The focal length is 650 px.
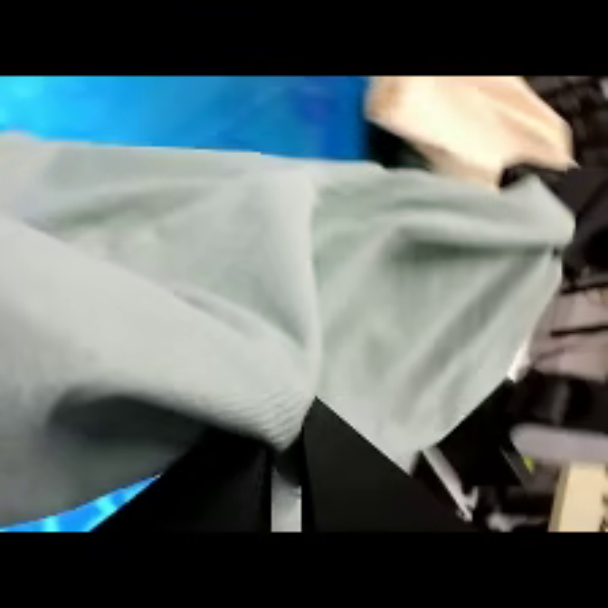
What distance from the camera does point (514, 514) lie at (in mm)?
854

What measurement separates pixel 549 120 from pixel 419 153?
187 mm

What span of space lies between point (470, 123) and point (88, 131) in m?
0.433

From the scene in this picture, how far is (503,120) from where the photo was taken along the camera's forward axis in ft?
2.439

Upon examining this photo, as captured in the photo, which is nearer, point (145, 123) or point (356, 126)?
point (145, 123)

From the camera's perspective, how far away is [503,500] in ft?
2.727

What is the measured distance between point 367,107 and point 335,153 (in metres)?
0.060

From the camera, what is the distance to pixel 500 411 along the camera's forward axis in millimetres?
687

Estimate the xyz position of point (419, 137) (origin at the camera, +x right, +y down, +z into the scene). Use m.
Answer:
(0.142, -0.186, 0.681)

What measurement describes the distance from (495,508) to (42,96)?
691 mm

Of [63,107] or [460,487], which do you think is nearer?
[63,107]

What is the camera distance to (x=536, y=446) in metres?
0.666

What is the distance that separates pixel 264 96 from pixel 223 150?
89 millimetres

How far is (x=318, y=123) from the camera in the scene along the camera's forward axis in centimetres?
66.4

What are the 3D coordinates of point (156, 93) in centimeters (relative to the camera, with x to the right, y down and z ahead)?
(-10.2, -17.8, 52.4)

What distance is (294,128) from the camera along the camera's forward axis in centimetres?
64.1

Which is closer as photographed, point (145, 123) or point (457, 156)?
point (145, 123)

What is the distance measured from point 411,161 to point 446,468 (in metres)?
0.347

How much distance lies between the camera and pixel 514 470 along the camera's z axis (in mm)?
711

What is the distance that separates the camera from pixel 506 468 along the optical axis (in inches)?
27.99

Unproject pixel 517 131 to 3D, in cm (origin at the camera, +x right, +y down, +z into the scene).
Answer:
(27.0, -21.2, 75.5)
